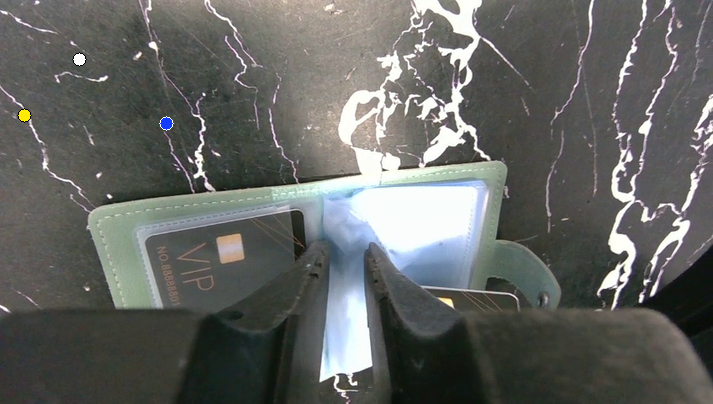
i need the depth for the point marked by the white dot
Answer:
4.0 inches
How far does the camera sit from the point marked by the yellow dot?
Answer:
4.1 inches
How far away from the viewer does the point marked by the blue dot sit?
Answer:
4.5 inches
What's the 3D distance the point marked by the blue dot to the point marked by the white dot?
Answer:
1.1 inches
